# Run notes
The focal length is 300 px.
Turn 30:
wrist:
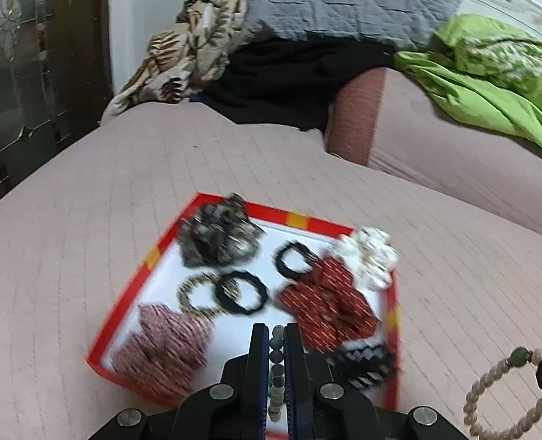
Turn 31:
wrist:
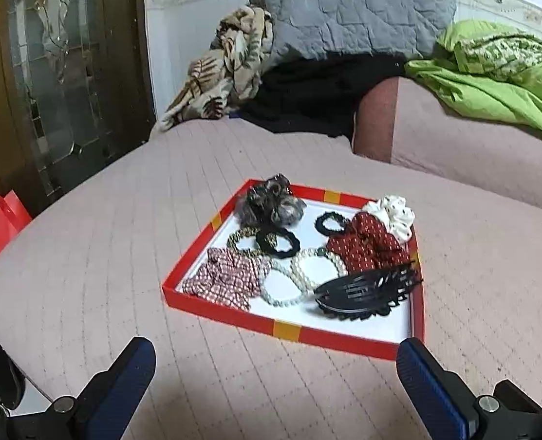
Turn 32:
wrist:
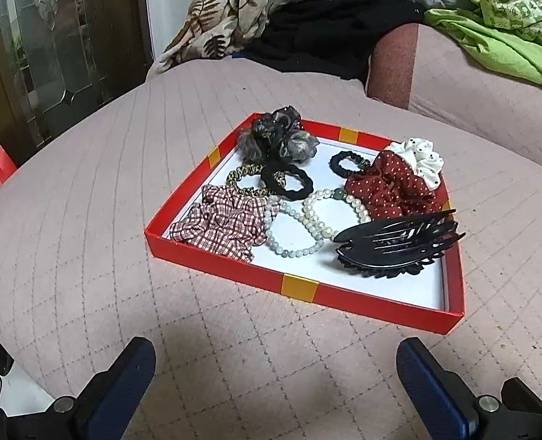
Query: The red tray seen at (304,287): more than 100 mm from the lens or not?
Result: yes
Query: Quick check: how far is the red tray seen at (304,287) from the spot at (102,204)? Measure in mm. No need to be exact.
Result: ~255 mm
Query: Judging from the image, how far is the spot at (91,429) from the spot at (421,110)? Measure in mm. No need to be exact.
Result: ~735 mm
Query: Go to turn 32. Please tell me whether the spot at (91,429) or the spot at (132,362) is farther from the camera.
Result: the spot at (132,362)
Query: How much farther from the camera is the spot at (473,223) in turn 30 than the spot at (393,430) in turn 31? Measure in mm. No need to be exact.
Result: 309 mm
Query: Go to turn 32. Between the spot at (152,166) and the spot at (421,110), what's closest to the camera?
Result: the spot at (152,166)
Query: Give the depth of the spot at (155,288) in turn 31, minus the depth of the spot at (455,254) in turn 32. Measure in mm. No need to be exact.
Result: 95 mm
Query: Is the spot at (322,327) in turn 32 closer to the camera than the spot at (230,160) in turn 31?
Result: yes
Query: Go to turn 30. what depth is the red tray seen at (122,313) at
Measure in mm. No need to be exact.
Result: ~256 mm
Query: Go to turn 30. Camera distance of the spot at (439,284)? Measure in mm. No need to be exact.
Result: ~359 mm
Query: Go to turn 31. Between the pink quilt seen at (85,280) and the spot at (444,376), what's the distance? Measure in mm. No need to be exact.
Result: ~402 mm
